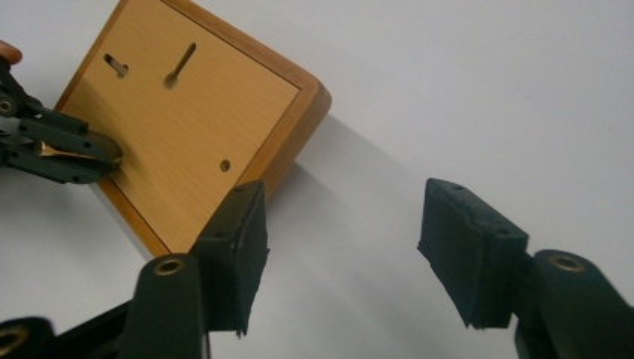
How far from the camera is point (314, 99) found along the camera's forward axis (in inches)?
5.92

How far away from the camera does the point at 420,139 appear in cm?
20.7

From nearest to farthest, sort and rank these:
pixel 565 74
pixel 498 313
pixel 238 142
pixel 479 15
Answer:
1. pixel 498 313
2. pixel 238 142
3. pixel 565 74
4. pixel 479 15

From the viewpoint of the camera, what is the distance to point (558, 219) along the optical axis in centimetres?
17.5

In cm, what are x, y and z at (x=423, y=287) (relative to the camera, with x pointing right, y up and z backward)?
(5.4, -5.5, -16.4)

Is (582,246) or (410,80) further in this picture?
(410,80)

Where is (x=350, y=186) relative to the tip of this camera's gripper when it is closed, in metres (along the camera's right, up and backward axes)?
(0.012, 0.002, -0.083)

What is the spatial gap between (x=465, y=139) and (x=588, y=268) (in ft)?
0.503

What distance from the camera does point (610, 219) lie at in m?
0.172

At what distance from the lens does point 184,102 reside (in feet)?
0.571

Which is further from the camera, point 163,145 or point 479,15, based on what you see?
point 479,15

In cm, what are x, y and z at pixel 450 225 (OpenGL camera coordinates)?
(3.4, -1.2, -8.3)

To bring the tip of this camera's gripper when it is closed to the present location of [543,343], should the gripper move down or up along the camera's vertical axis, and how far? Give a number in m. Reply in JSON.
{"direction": "down", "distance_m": 0.025}

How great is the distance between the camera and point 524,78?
22.5 centimetres

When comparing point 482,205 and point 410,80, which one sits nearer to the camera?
point 482,205

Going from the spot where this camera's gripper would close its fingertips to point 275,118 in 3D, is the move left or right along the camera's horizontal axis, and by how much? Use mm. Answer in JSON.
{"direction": "left", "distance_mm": 28}

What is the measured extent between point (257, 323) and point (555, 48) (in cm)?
27.4

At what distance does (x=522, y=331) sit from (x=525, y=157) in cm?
15.9

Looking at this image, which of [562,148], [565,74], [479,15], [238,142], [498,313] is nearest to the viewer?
[498,313]

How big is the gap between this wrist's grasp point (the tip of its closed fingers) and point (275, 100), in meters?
0.067

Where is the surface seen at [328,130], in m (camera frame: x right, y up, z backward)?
(0.008, 0.032, -0.217)

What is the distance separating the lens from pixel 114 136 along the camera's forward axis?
192mm

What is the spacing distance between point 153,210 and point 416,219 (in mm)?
143

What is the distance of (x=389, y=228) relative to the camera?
0.592ft

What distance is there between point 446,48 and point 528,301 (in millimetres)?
226

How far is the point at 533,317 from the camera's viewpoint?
6.3 cm

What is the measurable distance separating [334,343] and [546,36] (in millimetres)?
263
